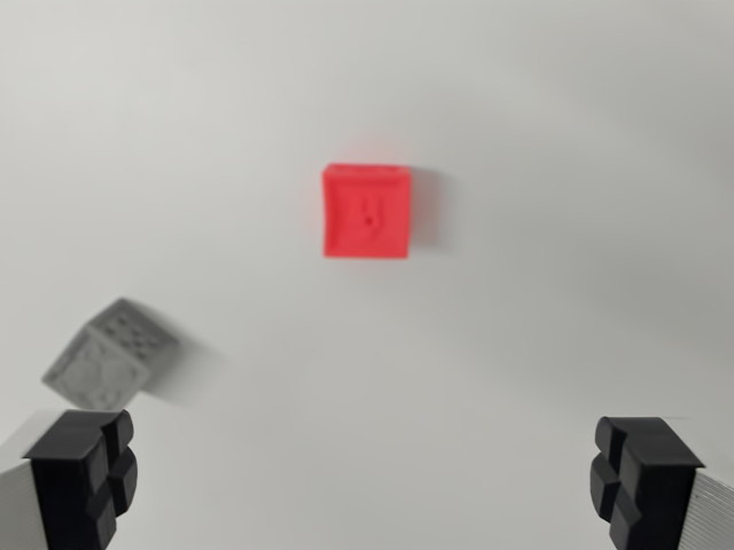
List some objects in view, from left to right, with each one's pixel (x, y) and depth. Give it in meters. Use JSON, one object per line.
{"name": "gray cube", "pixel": [119, 350], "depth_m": 0.386}
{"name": "red cube", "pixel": [368, 206], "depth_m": 0.358}

